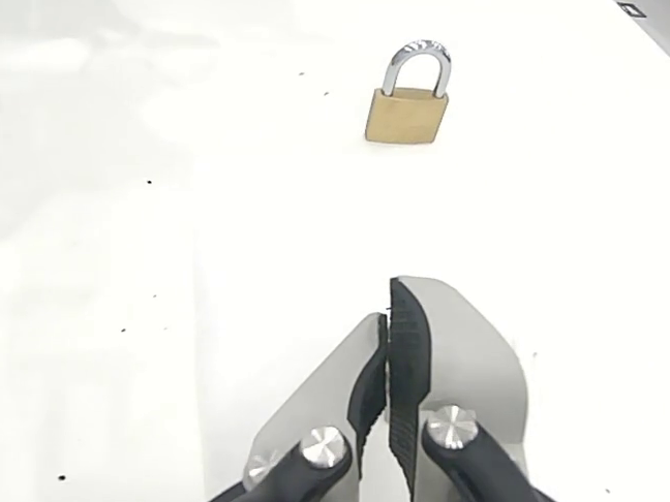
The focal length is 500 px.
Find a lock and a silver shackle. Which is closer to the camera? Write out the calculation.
Lock: pixel (402, 115), depth ≈ 29.5 cm
Silver shackle: pixel (425, 46), depth ≈ 26.4 cm
Depths: 26.4 < 29.5
Answer: silver shackle
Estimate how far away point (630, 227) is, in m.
0.31
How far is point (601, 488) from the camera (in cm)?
21.4
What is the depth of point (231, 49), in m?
0.33
